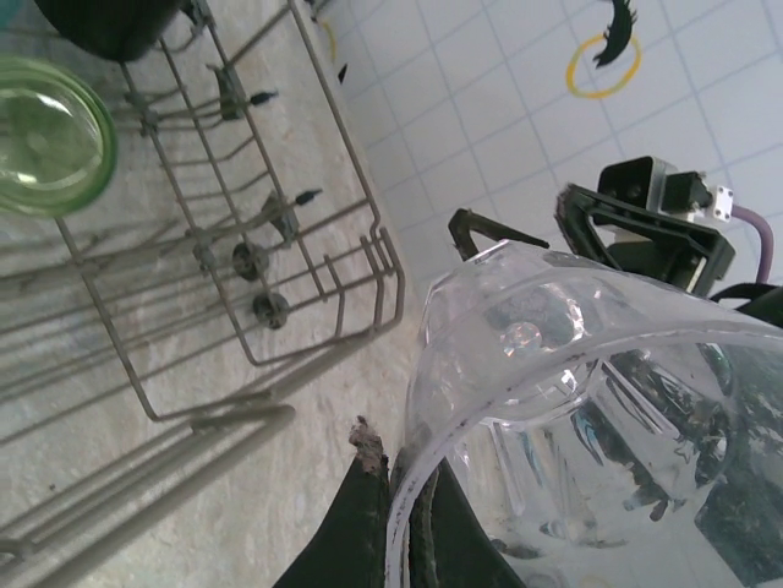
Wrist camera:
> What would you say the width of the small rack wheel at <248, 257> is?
around 31 mm
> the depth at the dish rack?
around 393 mm
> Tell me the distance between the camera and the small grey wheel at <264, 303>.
around 429 mm
